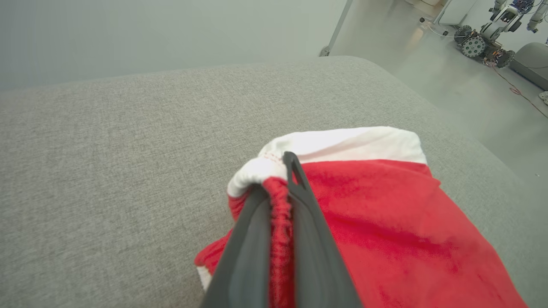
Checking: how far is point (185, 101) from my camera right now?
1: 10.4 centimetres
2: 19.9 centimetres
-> 2
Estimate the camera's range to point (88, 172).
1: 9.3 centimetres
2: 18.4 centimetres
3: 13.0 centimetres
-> 3
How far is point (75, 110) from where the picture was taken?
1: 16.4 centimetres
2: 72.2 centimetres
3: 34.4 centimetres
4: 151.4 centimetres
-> 1
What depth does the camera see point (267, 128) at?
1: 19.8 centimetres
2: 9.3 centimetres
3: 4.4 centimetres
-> 1
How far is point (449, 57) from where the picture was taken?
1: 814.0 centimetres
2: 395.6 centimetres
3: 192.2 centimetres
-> 3
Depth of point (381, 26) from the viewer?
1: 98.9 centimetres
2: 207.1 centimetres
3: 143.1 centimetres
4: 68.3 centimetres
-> 2
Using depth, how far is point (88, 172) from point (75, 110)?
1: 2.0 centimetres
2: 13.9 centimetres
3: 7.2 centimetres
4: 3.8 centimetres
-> 3
